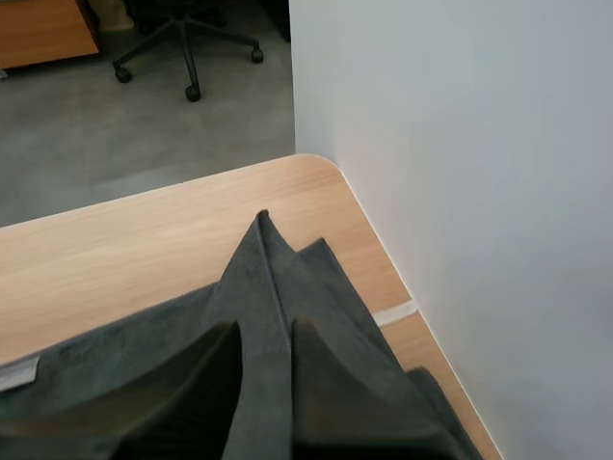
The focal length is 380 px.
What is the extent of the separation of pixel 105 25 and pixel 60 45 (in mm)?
293

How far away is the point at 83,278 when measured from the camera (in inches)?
13.92

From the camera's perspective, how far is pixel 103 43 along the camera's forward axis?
1851 millimetres

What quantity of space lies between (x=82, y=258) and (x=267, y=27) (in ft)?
6.527

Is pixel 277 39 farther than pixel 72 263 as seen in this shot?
Yes

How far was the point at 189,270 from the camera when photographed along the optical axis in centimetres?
36.6

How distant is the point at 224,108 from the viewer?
1.563 metres

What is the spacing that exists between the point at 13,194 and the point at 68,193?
18.5cm

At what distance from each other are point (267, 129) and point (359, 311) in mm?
1256

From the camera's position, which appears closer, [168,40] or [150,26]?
[150,26]

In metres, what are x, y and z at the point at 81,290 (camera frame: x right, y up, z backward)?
(-0.208, -0.056, -0.345)

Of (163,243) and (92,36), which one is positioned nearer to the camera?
(163,243)

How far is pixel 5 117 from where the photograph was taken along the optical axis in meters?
1.498

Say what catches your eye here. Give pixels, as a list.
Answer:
- towel (287, 279)

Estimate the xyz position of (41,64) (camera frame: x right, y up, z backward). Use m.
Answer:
(-1.223, 0.768, -1.731)

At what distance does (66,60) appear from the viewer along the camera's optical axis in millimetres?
1761

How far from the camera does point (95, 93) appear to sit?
1.615 m

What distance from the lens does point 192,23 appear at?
56.26 inches
